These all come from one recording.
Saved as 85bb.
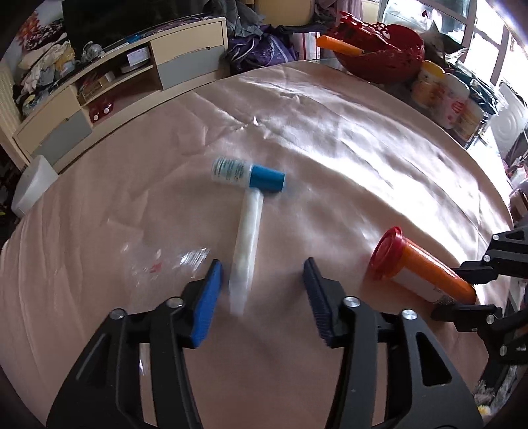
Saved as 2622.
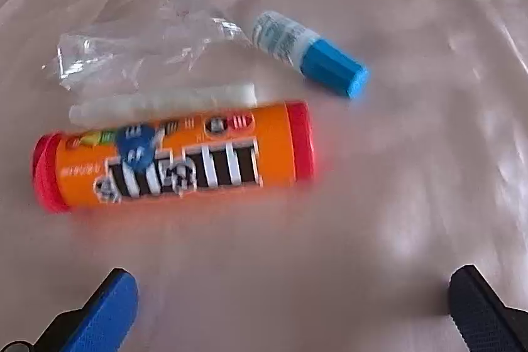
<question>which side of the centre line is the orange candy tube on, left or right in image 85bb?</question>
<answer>right</answer>
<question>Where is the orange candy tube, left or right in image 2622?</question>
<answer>left</answer>
